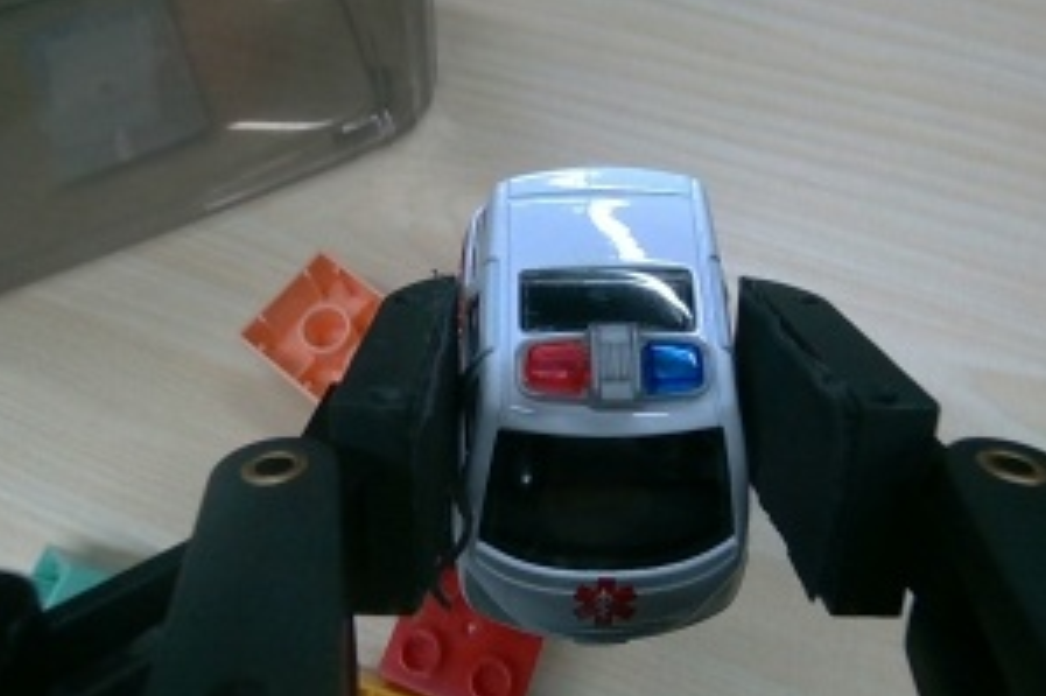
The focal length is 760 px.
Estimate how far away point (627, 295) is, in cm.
8.1
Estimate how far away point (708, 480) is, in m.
0.080
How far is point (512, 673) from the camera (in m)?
0.161
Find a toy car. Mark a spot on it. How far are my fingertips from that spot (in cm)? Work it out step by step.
Where the fingertips would meet: pixel (593, 330), depth ~ 11.2 cm
Toy car: pixel (603, 445), depth ~ 7.9 cm
Forward = object depth - fingertip depth = 7.9 - 11.2 = -3.3 cm
Right of the fingertips ~ -0.2 cm
Down from the fingertips ~ 1.0 cm
Total distance = sqrt(forward**2 + right**2 + down**2) = sqrt((-3.3)**2 + (-0.2)**2 + 1.0**2) = 3.5 cm
